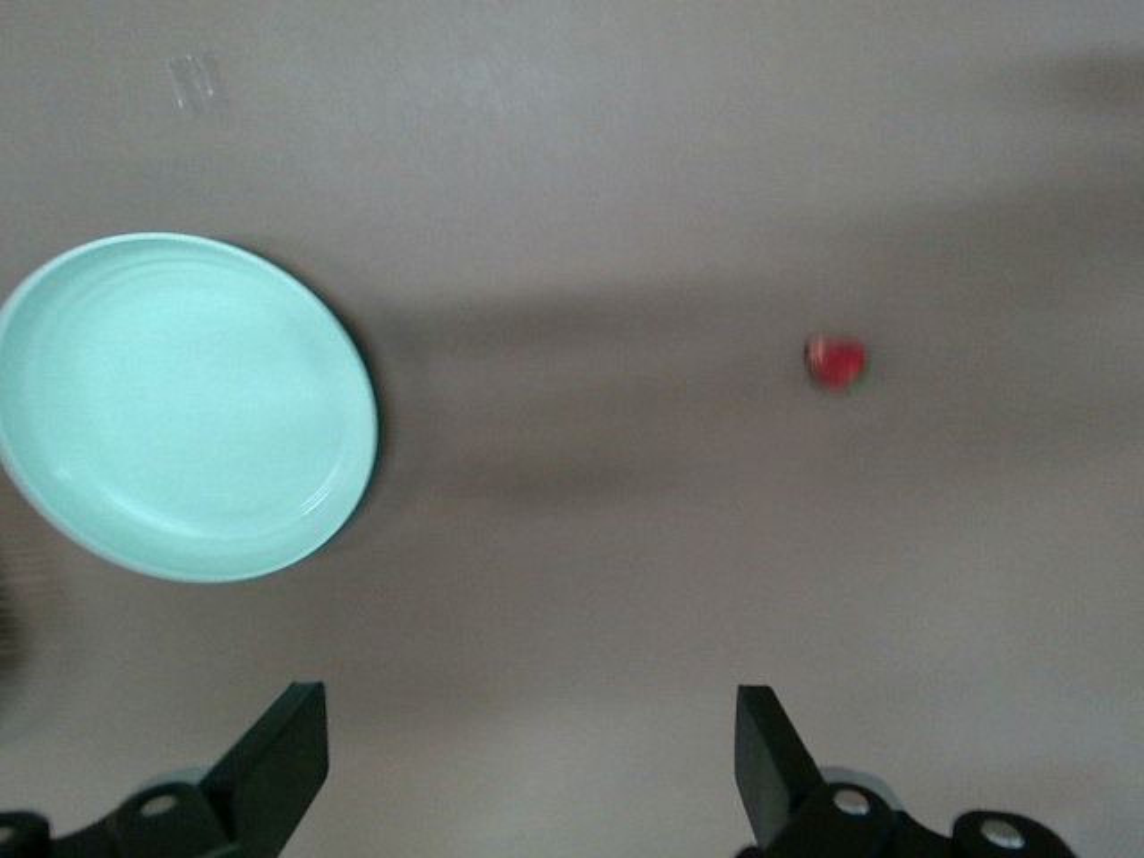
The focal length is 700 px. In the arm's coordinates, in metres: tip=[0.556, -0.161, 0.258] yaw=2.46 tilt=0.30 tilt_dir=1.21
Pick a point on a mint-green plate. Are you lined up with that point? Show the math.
Mint-green plate: at (188, 401)
Where the gripper would land: (516, 382)
Gap right in the picture ≈ -0.187 m
Gap up in the picture ≈ -0.001 m
Picture right, in the arm's axes = (cos(yaw), sin(yaw)) = (cos(2.46), sin(2.46)) = (-0.777, 0.630)
Picture up, in the arm's axes = (-sin(yaw), cos(yaw)) = (-0.630, -0.777)
Move = gap right * picture right + gap up * picture up = -0.187 * (-0.777, 0.630) + (-0.001) * (-0.630, -0.777) = (0.146, -0.117) m
Target = tip + move = (0.556, -0.161) + (0.146, -0.117) = (0.702, -0.278) m
Distance to move = sqrt(0.146^2 + (-0.117)^2) = 0.187 m
Lined up (within 0.02 m)? 0.187 >= 0.02, so no
